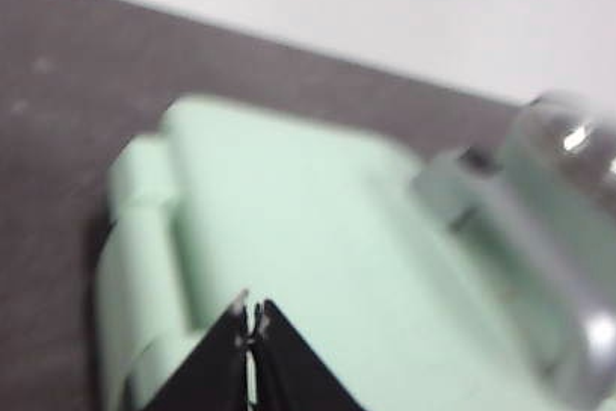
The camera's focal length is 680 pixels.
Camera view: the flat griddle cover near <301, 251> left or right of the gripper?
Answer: right
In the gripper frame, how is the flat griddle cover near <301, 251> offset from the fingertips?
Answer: Right 2.0 centimetres, then down 6.8 centimetres, then forward 15.5 centimetres.
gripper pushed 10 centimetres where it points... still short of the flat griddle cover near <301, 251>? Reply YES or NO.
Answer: YES.
